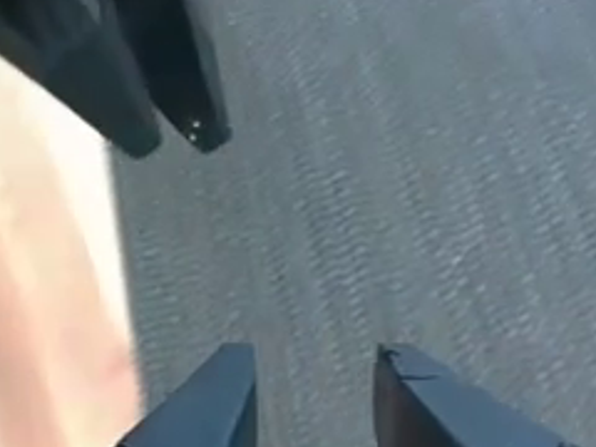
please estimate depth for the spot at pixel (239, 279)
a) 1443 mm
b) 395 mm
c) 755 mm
b
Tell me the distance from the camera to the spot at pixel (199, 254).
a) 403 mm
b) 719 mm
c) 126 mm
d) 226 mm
a
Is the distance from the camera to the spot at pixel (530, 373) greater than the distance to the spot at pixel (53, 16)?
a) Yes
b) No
a
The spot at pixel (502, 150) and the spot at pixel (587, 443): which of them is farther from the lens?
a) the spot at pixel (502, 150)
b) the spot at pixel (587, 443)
a
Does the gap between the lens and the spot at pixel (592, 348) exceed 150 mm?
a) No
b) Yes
b
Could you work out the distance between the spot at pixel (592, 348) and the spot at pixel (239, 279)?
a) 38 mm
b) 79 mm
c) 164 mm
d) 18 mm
c
